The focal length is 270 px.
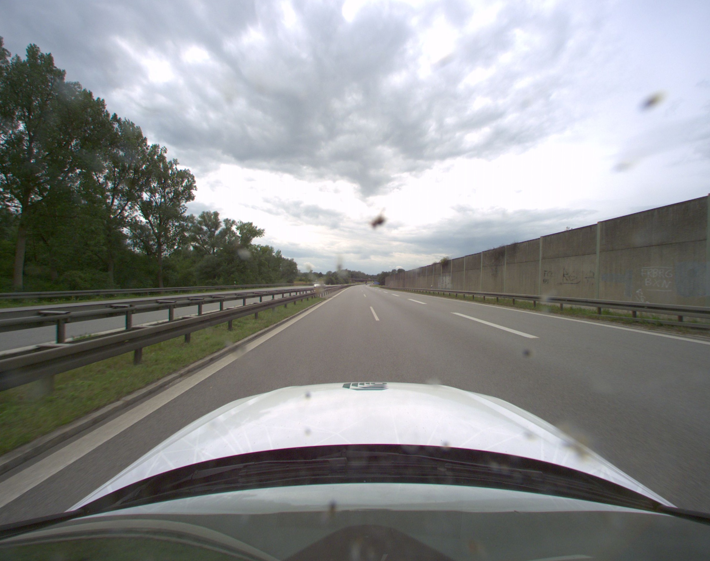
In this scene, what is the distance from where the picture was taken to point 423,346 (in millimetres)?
6378

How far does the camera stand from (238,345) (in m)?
6.60

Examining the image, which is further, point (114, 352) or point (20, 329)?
point (20, 329)

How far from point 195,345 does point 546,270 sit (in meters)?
18.1

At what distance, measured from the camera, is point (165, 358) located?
5.02 m

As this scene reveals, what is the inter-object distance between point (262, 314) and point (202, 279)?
74.3m

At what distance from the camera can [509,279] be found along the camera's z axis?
19838 mm

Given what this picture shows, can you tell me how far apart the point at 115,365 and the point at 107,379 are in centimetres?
58

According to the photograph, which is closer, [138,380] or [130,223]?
[138,380]

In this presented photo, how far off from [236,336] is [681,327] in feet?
41.5

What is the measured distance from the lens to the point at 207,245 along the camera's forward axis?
79.2 meters

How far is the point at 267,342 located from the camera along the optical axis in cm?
707

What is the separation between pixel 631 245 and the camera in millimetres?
10861

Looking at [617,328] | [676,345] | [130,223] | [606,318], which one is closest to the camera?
[676,345]

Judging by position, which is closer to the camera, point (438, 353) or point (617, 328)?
point (438, 353)

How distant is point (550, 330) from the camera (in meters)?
8.26

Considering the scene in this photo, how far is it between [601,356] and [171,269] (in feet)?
235

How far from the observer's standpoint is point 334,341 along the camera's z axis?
711 cm

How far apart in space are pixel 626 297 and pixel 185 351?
15.8 metres

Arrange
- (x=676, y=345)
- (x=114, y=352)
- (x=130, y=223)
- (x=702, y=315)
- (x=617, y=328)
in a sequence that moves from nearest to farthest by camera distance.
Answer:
(x=114, y=352) < (x=676, y=345) < (x=702, y=315) < (x=617, y=328) < (x=130, y=223)

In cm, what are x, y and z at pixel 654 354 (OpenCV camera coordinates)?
(613, 150, 541)

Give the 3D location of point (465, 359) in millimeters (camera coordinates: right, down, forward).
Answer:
(2176, 1530, 5277)

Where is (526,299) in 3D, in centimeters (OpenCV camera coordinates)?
(956, 102, 1482)
